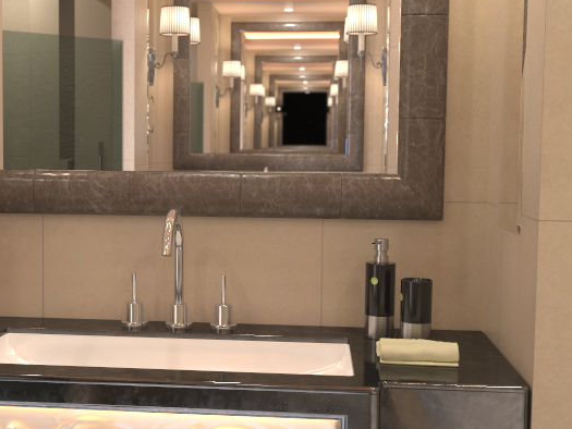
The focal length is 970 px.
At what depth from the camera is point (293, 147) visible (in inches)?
84.1

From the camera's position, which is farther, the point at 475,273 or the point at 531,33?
the point at 475,273

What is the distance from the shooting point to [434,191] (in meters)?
2.11

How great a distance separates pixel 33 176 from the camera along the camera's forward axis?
215 cm

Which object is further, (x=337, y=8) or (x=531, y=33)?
(x=337, y=8)

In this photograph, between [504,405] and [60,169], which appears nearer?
[504,405]

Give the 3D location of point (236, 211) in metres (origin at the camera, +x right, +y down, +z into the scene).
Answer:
(-0.11, -0.01, 2.14)

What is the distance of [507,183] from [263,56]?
1.96ft

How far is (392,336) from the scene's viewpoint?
6.73 ft

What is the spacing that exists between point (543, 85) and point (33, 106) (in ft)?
3.66

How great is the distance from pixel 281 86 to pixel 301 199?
25 cm

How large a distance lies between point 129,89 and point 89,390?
2.50 ft

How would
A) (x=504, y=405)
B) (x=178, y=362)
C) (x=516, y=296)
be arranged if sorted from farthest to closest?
(x=178, y=362), (x=516, y=296), (x=504, y=405)

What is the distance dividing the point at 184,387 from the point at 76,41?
0.89 m

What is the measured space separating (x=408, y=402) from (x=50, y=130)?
1.02 m

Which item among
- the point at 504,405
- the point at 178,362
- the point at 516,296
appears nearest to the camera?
the point at 504,405

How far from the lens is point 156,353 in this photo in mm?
2060

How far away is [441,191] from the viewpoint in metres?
2.12

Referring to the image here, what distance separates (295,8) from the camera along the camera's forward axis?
2115 mm

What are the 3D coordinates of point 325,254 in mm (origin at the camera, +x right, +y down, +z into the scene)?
(86, 89, 2170)

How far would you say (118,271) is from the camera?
219 centimetres

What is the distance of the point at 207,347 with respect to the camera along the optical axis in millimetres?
2058

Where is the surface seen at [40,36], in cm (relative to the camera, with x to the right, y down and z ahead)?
(-55, -40, 214)
